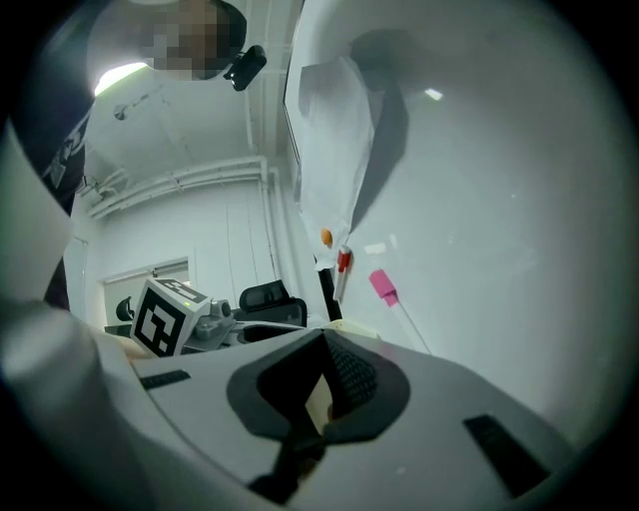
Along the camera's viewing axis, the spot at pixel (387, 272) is 0.13 m out.
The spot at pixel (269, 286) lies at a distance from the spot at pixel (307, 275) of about 1.00 m.
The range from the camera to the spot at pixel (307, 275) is 2.00 m.
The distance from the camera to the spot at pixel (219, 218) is 1.90 m.
